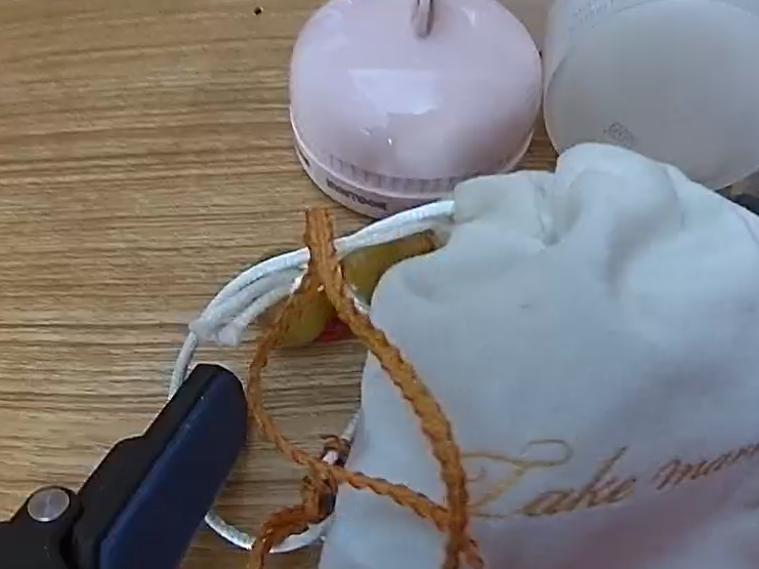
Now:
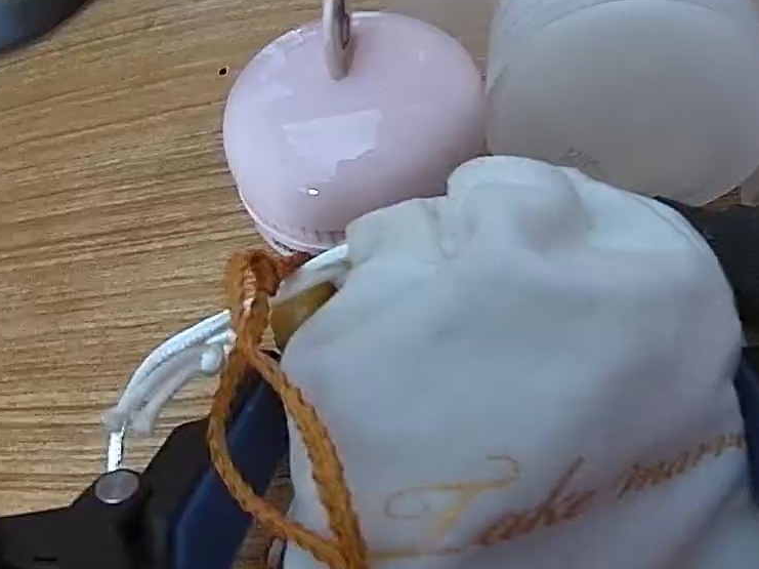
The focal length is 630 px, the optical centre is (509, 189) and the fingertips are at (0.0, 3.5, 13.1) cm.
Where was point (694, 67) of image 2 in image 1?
[732, 71]
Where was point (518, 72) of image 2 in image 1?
[583, 52]
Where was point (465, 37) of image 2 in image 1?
[521, 14]
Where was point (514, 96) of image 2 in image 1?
[574, 74]
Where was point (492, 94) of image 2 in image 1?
[556, 71]
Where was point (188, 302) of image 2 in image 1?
[228, 230]
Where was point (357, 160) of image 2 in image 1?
[421, 116]
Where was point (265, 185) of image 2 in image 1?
[324, 126]
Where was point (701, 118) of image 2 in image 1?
[725, 117]
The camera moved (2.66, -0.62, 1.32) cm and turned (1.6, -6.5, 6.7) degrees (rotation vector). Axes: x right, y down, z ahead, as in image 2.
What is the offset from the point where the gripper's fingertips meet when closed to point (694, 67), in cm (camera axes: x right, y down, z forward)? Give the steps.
Same point in image 1: (732, 71)
Lens distortion: small
Corrected for the turn = (732, 71) rotated by (-1.6, 6.5, -6.7) degrees = (799, 53)
Parallax in x = 799 − 694 = 105 px
Pixels from centre = 799 − 509 = 290 px
Depth = (focal length × move right − pixels from centre × move ahead) ÷ parallax = (630 × 2.66 − 290 × 1.32) ÷ 105 = (1675.8 − 382.8) ÷ 105 = 1293 ÷ 105 = 12.3 cm
Right of the camera ≈ 3.8 cm
Down from the camera ≈ -2.5 cm
Offset = (right, down, depth) − fingertips = (3.8, -2.5, 12.3) − (0.0, 3.5, 13.1) = (3.8, -6.0, -0.8) cm
If I closed now, would that point be between the fingertips? no
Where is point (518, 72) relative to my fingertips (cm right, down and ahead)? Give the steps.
Same point in image 1: (583, 52)
Lens distortion: small
Corrected for the turn = (583, 52) rotated by (-1.6, 6.5, -6.7) degrees = (640, 56)
Parallax in x = 640 − 518 = 122 px
Pixels from centre = 640 − 509 = 131 px
Depth = (focal length × move right − pixels from centre × move ahead) ÷ parallax = (630 × 2.66 − 131 × 1.32) ÷ 122 = (1675.8 − 172.92) ÷ 122 = 1502.88 ÷ 122 = 12.3 cm
Right of the camera = (x − centre x) × depth ÷ focal length = (518 − 509) × 12.3 ÷ 630 = 0.2 cm
Down from the camera = (y − centre y) × depth ÷ focal length = (72 − 189) × 12.3 ÷ 630 = -2.3 cm
Offset = (right, down, depth) − fingertips = (0.2, -2.3, 12.3) − (0.0, 3.5, 13.1) = (0.2, -5.8, -0.8) cm
If I closed now, would that point be between the fingertips? no
